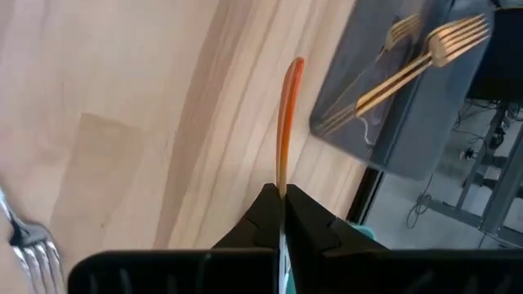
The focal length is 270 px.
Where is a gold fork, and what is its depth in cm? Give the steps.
Location: (451, 40)
Edge pixels: (335, 113), (485, 18)
Span in pixels = √((485 - 335)² + (113 - 18)²) = 178 px
Physical span ≈ 19.1 cm
Depth = focal length · physical span / span in pixels = 270 · 19.1 / 178 = 29.0 cm
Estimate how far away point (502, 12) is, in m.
1.754
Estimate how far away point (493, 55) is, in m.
1.781
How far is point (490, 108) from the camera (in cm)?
215.6
